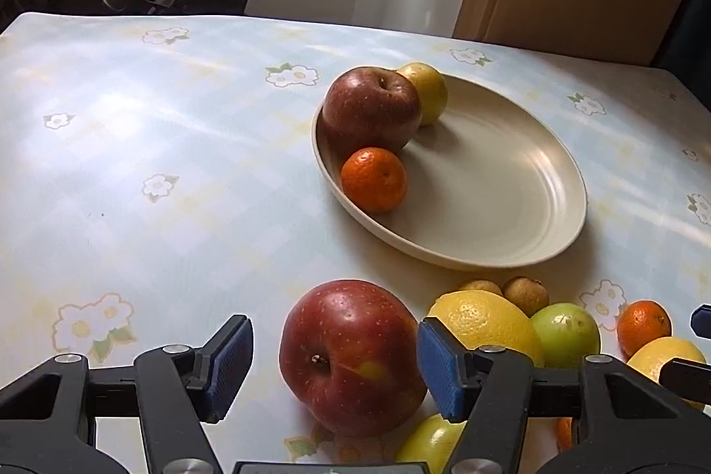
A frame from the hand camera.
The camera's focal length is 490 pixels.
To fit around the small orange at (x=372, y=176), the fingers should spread 4 centimetres.
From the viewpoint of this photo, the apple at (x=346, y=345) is 18 centimetres away.
